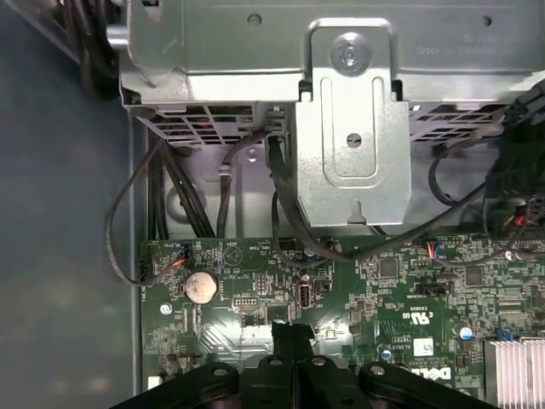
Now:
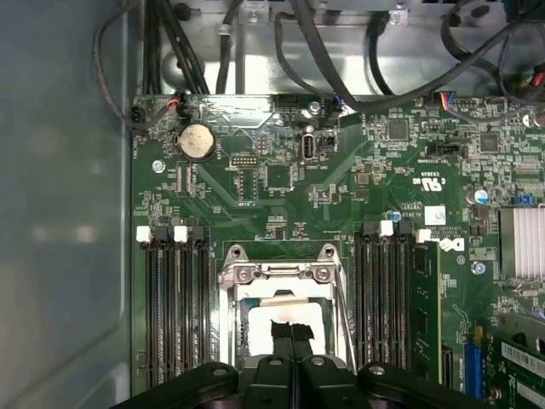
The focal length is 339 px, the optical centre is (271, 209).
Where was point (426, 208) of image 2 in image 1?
[415, 340]
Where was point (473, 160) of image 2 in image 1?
[459, 294]
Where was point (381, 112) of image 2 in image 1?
[373, 254]
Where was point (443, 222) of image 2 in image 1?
[430, 353]
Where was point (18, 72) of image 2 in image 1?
[45, 327]
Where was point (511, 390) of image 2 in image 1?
out of view
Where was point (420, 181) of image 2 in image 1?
[409, 315]
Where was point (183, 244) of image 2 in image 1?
hidden
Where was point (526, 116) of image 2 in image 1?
[508, 251]
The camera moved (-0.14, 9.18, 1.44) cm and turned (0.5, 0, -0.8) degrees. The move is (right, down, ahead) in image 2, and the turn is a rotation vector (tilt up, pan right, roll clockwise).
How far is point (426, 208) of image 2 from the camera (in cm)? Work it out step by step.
In image 1: (415, 340)
Lens distortion: small
Without the rotation = (415, 340) rotated by (-0.5, 0, 0.8) degrees = (414, 345)
Parallax in y = 345 - 208 = 137 px
Pixels from centre = 345 - 209 = 136 px
Depth = (focal length * move down - pixels from centre * move ahead) / parallax = (339 * 9.18 - 136 * 1.44) / 137 = (3112.02 - 195.84) / 137 = 2916.18 / 137 = 21.3 cm
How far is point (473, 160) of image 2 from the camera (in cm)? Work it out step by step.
In image 1: (459, 294)
Lens distortion: small
Without the rotation = (459, 294) rotated by (-0.5, 0, 0.8) degrees = (458, 300)
Parallax in y = 300 - 160 = 140 px
Pixels from centre = 300 - 209 = 91 px
Depth = (focal length * move down - pixels from centre * move ahead) / parallax = (339 * 9.18 - 91 * 1.44) / 140 = (3112.02 - 131.04) / 140 = 2980.98 / 140 = 21.3 cm
